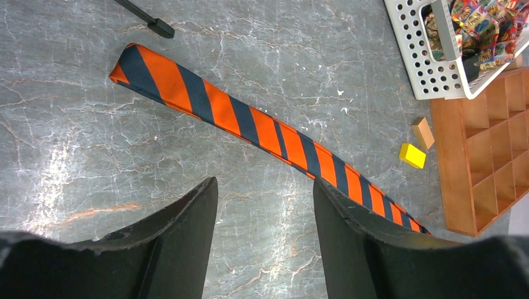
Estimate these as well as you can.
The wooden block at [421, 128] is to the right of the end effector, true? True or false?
true
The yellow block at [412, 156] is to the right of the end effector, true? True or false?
true
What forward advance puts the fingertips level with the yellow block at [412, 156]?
180 millimetres
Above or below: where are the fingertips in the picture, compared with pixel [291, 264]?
above
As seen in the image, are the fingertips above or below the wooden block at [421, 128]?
below
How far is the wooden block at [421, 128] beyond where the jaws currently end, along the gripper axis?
221 millimetres
